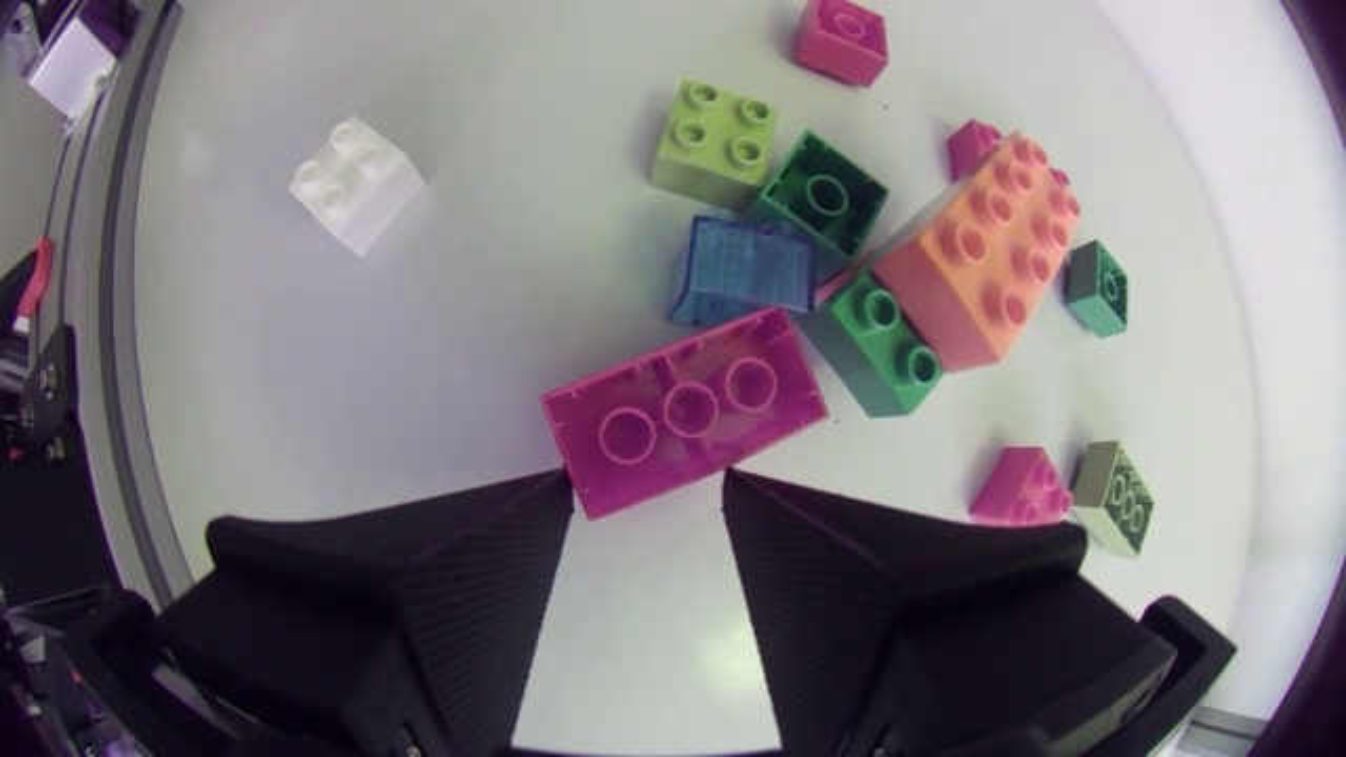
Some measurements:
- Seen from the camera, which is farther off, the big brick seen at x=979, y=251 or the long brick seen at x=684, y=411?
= long brick
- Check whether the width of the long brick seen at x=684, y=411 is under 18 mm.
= no
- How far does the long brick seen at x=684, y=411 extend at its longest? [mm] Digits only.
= 60
